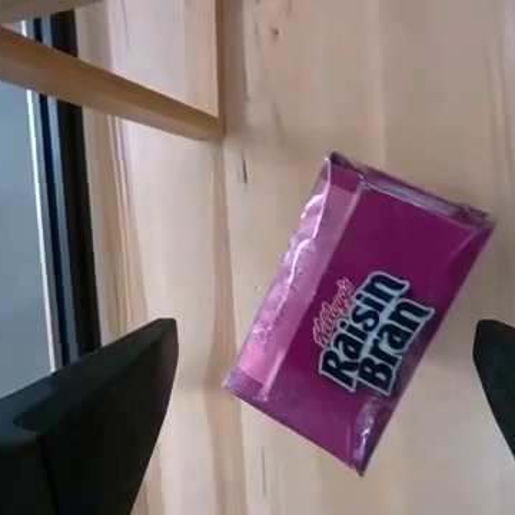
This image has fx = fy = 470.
Question: What does the arm have to do, in the gripper's frame, to bring its fingertips to the magenta Raisin Bran box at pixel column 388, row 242, in m? Leave out the unit. Count right and down and forward as positive.
Answer: (0.013, -0.022, 0.007)

